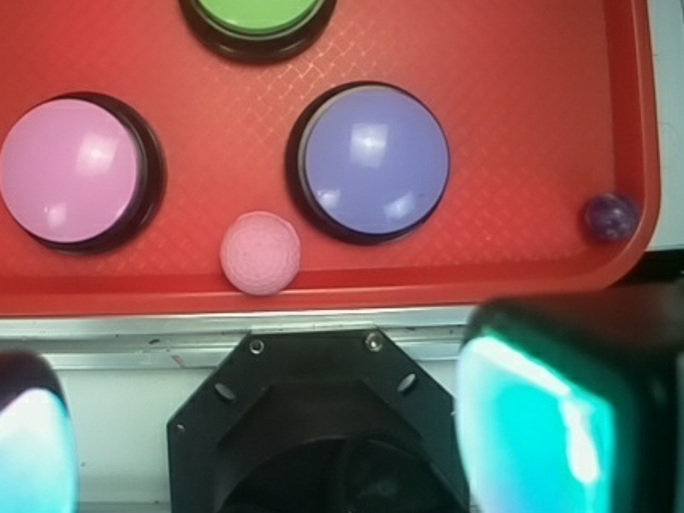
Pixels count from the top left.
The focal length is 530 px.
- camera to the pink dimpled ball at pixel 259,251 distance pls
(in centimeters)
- 26.0 cm.
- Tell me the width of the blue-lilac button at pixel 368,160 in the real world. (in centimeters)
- 7.5 cm.
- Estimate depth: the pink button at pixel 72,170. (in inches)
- 9.9 in.
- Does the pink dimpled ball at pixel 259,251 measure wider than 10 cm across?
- No.
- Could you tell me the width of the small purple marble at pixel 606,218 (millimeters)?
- 30 mm.
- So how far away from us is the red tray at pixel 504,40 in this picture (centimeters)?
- 29.2 cm.
